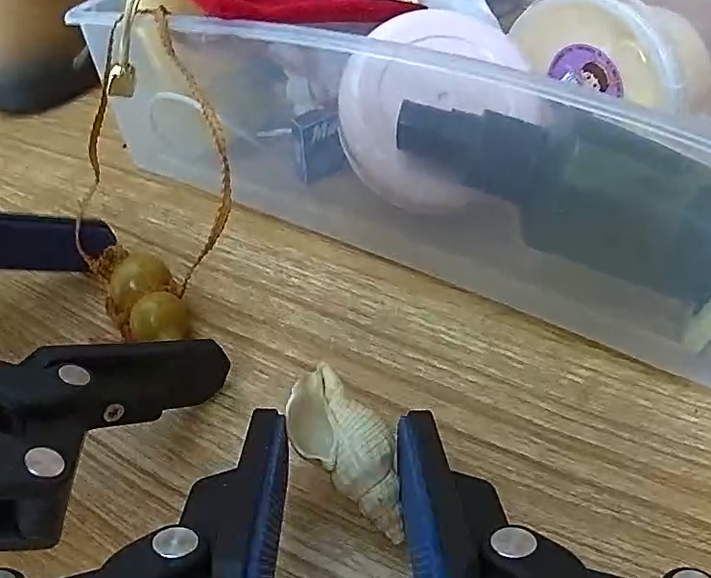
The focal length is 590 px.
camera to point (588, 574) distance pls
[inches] 2.8 inches
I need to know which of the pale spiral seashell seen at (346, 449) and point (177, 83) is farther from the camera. Point (177, 83)
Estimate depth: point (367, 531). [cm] 12.8 centimeters
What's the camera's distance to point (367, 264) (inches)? 7.4 inches
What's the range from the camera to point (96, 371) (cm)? 11.9 centimeters
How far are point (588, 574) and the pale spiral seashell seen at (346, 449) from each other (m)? 0.056 meters
